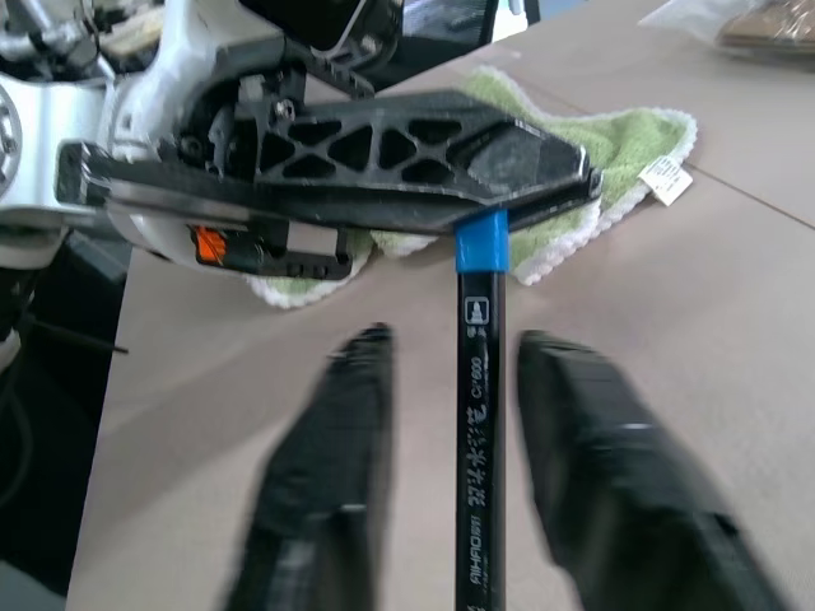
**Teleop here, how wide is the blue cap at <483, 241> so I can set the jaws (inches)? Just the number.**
0.4

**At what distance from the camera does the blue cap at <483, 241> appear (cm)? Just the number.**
9.8

